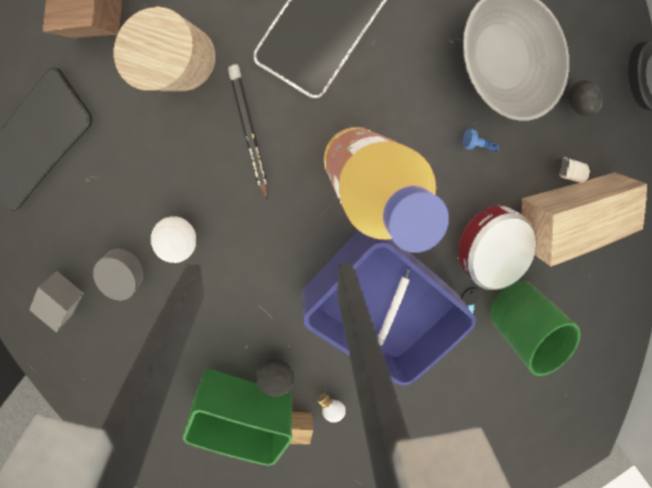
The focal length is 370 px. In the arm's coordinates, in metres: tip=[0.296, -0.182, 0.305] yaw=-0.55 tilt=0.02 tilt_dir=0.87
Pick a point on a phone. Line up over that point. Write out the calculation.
Phone: at (326, 16)
Going straight down, the gripper lands at: (282, 164)
Error right in the picture ≈ 0.039 m
Error up in the picture ≈ 0.134 m
Picture right, in the arm's axes = (cos(yaw), sin(yaw)) = (cos(-0.55), sin(-0.55)) = (0.853, -0.523)
Picture up, in the arm's axes = (-sin(yaw), cos(yaw)) = (0.523, 0.853)
Move = error right × picture right + error up × picture up = 0.039 × (0.853, -0.523) + 0.134 × (0.523, 0.853) = (0.103, 0.094) m
Target = tip + move = (0.296, -0.182) + (0.103, 0.094) = (0.399, -0.088) m
Distance to move = √(0.103² + 0.094²) = 0.139 m
Already lined up (within 0.02 m)? 0.139 ≥ 0.02, so no
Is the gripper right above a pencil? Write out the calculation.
Pencil: at (248, 128)
Going straight down, the gripper lands at: (282, 164)
Error right in the picture ≈ -0.030 m
Error up in the picture ≈ 0.034 m
Picture right, in the arm's axes = (cos(yaw), sin(yaw)) = (cos(-0.55), sin(-0.55)) = (0.853, -0.523)
Picture up, in the arm's axes = (-sin(yaw), cos(yaw)) = (0.523, 0.853)
Move = error right × picture right + error up × picture up = -0.030 × (0.853, -0.523) + 0.034 × (0.523, 0.853) = (-0.008, 0.045) m
Target = tip + move = (0.296, -0.182) + (-0.008, 0.045) = (0.288, -0.137) m
Distance to move = √((-0.008)² + 0.045²) = 0.046 m
Lined up (within 0.02 m)? 0.046 ≥ 0.02, so no
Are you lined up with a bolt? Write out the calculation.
Bolt: at (472, 140)
Going straight down, the gripper lands at: (282, 164)
Error right in the picture ≈ 0.175 m
Error up in the picture ≈ 0.027 m
Picture right, in the arm's axes = (cos(yaw), sin(yaw)) = (cos(-0.55), sin(-0.55)) = (0.853, -0.523)
Picture up, in the arm's axes = (-sin(yaw), cos(yaw)) = (0.523, 0.853)
Move = error right × picture right + error up × picture up = 0.175 × (0.853, -0.523) + 0.027 × (0.523, 0.853) = (0.163, -0.068) m
Target = tip + move = (0.296, -0.182) + (0.163, -0.068) = (0.459, -0.250) m
Distance to move = √(0.163² + (-0.068)²) = 0.177 m
Lined up (within 0.02 m)? 0.177 ≥ 0.02, so no
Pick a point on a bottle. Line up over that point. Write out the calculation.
Bottle: at (379, 182)
Going straight down, the gripper lands at: (282, 164)
Error right in the picture ≈ 0.054 m
Error up in the picture ≈ 0.017 m, after correcting for the viewing angle (in raw pixels, the point is below the landing spot)
Picture right, in the arm's axes = (cos(yaw), sin(yaw)) = (cos(-0.55), sin(-0.55)) = (0.853, -0.523)
Picture up, in the arm's axes = (-sin(yaw), cos(yaw)) = (0.523, 0.853)
Move = error right × picture right + error up × picture up = 0.054 × (0.853, -0.523) + 0.017 × (0.523, 0.853) = (0.055, -0.014) m
Target = tip + move = (0.296, -0.182) + (0.055, -0.014) = (0.351, -0.196) m
Distance to move = √(0.055² + (-0.014)²) = 0.057 m
Already lined up (within 0.02 m)? 0.057 ≥ 0.02, so no
